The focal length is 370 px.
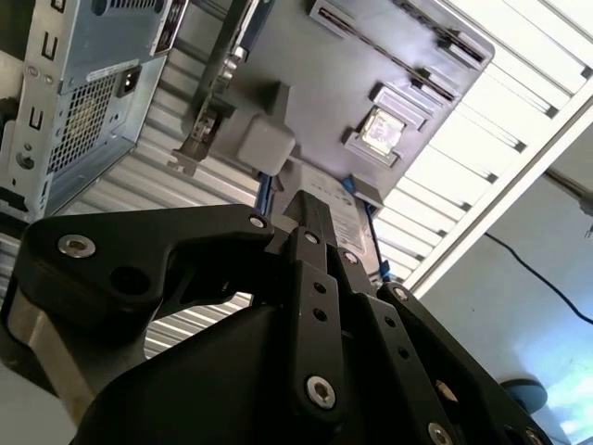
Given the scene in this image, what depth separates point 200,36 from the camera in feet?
1.034

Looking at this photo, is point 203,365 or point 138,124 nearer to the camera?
point 203,365

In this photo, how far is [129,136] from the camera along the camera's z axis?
352 mm

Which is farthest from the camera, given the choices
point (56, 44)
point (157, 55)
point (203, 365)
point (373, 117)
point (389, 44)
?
point (373, 117)

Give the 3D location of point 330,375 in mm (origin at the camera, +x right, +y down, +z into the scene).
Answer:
(6, 28, 66)

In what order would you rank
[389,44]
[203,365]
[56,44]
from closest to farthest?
[203,365] < [56,44] < [389,44]

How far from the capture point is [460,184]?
388mm

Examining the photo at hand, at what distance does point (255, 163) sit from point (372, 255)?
123 millimetres

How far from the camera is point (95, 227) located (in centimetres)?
7.7

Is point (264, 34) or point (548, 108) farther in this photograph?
point (548, 108)

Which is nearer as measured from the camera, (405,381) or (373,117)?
(405,381)

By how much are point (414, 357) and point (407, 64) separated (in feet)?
0.975

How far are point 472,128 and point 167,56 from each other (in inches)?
11.57

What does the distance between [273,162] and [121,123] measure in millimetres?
193

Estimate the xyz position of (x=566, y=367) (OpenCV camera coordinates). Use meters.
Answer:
(1.325, 0.713, 1.774)

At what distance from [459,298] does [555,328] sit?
515 mm

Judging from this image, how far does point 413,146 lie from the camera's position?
0.357 metres

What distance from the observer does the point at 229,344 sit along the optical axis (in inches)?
2.83

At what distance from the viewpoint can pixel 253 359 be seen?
7.1cm

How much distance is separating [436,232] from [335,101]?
0.636 ft

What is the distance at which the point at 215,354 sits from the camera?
6.8 centimetres

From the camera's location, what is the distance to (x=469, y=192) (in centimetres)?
39.2

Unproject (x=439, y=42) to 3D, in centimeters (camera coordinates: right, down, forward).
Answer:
(12.2, -15.2, 30.7)
